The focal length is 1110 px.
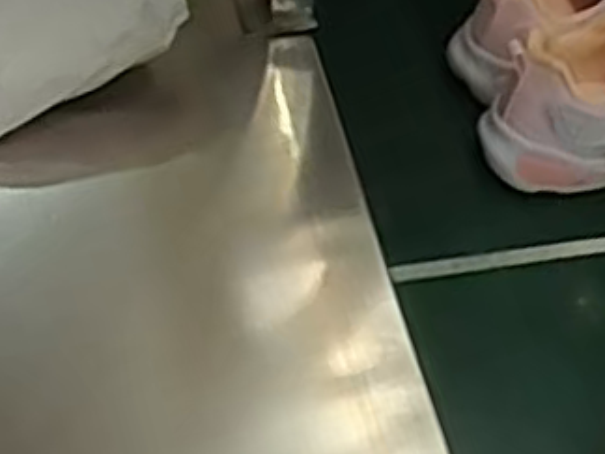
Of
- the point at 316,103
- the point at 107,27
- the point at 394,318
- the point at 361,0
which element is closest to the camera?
the point at 107,27

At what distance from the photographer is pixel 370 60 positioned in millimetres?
968

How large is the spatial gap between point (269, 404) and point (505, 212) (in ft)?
2.331

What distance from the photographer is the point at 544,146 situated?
68.0 centimetres

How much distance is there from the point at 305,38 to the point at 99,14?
16.5 centimetres

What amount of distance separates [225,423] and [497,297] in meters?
0.776

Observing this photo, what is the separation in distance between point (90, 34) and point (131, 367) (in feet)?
2.613

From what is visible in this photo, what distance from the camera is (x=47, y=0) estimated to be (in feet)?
2.200

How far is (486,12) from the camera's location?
714 mm

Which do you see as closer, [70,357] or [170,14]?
[170,14]

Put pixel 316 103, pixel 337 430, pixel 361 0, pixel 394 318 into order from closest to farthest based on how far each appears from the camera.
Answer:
pixel 316 103
pixel 361 0
pixel 394 318
pixel 337 430

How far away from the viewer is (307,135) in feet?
2.813

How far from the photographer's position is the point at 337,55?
0.960 metres

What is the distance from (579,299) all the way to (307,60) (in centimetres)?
26.0

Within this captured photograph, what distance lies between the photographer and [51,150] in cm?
69.8

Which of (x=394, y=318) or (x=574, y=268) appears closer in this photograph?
(x=574, y=268)

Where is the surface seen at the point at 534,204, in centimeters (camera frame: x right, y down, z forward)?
(14.4, -1.4, 70.2)

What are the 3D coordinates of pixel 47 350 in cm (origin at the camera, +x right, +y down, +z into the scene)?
(-31.9, 15.4, 137.9)

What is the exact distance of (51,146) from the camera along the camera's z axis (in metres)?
0.699

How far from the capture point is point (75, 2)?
2.200 feet

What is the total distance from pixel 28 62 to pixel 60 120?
0.224 feet

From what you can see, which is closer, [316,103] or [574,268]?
[574,268]

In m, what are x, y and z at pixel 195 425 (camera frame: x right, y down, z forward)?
(-0.135, 0.248, 1.396)
